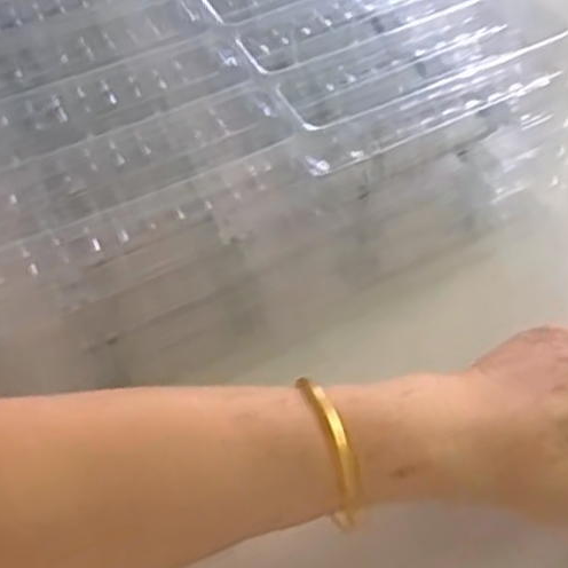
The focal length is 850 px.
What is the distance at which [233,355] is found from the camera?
489mm

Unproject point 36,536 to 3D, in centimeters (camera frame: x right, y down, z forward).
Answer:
(-9.7, 9.7, 35.6)

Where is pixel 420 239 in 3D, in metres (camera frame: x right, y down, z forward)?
(0.083, -0.027, 0.512)

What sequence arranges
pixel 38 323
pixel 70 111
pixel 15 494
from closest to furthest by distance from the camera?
pixel 15 494
pixel 38 323
pixel 70 111

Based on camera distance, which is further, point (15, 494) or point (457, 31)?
point (457, 31)

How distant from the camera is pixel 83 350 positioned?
449mm

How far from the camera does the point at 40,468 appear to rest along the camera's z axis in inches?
14.10

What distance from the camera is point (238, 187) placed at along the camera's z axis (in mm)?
416

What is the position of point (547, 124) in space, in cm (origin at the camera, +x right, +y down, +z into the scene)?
(15.4, -9.3, 48.4)

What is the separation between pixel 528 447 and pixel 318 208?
156 millimetres

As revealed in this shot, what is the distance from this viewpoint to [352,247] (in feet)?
1.563

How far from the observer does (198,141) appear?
1.487ft

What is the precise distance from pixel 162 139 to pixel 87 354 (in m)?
0.118

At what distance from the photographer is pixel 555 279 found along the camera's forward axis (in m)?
0.522

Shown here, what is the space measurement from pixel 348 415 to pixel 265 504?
0.166 feet

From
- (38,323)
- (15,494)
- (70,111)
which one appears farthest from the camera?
(70,111)

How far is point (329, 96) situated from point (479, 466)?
21.5 centimetres

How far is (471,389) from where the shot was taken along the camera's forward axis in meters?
0.371

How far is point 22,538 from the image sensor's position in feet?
1.165

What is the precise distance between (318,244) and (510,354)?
116 mm

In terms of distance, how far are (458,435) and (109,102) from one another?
0.267 m

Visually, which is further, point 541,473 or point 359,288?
point 359,288

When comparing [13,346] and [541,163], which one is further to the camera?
[541,163]
